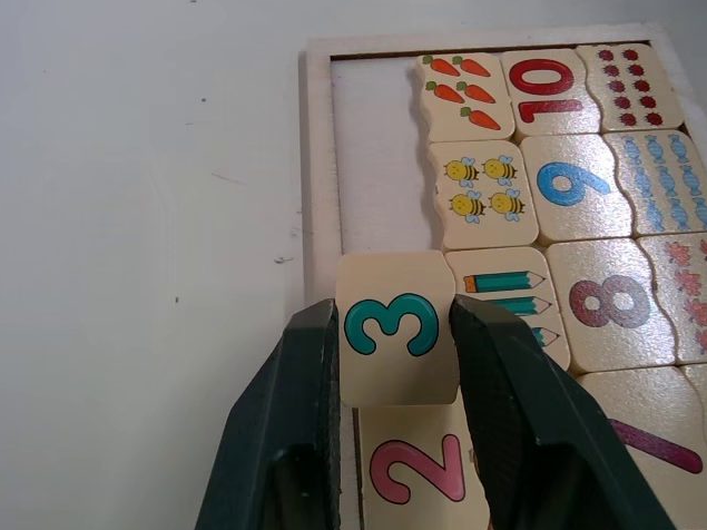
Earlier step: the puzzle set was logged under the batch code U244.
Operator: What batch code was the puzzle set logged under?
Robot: The puzzle set was logged under batch code U244.
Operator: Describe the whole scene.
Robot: A dark two-fingered gripper holds a cream tile with a teal number 3 over a wooden-framed puzzle. Other tiles in the frame show colourful numbers or groups of pictures such as carrots, bees and pencils. The puzzle sits on a plain pale surface with a few small specks on it.
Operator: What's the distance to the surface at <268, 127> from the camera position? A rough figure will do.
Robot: Around 142 millimetres
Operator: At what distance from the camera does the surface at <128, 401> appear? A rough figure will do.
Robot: Around 111 millimetres
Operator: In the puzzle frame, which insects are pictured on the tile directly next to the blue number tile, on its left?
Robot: Bees
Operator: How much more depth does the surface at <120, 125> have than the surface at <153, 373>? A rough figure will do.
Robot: Around 29 millimetres
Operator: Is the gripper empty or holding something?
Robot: Holding a tile
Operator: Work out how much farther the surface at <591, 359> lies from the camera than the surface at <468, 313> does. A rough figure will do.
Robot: Around 23 millimetres
